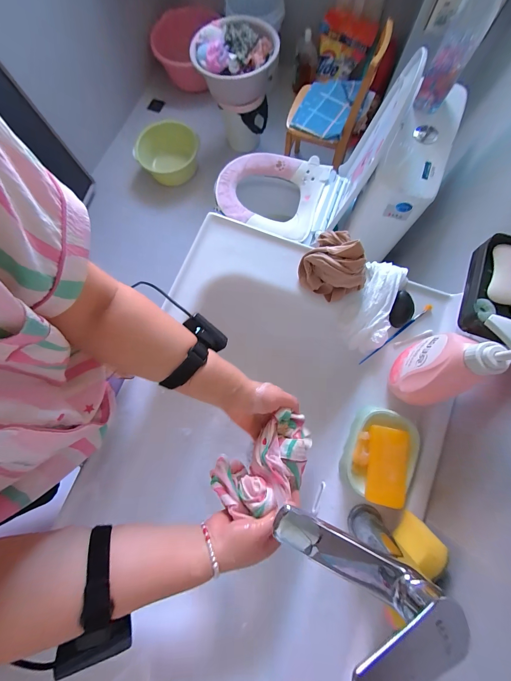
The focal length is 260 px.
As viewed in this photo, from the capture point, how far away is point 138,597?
0.917ft

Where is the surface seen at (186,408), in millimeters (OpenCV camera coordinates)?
(-139, 136, 518)

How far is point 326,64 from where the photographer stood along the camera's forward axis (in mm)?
1558

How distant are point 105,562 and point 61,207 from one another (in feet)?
1.179

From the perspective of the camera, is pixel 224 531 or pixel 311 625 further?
pixel 311 625

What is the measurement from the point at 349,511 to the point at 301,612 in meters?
0.205

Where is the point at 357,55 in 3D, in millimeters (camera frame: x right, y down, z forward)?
(564, -1581, 1428)

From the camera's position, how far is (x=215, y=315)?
0.507 metres

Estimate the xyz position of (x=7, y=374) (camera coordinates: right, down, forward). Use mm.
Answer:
(-226, 31, 235)

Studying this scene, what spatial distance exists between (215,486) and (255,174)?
1.165 metres

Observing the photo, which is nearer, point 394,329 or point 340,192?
point 394,329

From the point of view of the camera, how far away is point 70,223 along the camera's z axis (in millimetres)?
221

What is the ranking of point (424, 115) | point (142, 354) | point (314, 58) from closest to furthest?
1. point (142, 354)
2. point (424, 115)
3. point (314, 58)

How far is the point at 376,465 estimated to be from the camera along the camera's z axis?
375 millimetres

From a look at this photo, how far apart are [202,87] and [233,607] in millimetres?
2392

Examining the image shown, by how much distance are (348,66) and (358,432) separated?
6.951 ft

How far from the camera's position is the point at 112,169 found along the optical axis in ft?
5.158

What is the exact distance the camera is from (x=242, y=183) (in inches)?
44.75

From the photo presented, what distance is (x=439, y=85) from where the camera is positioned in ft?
2.003

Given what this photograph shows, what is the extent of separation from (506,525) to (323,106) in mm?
1600

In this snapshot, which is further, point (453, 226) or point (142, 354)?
point (453, 226)

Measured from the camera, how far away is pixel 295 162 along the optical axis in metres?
1.036

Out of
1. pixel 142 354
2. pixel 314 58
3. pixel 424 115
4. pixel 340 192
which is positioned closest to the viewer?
pixel 142 354
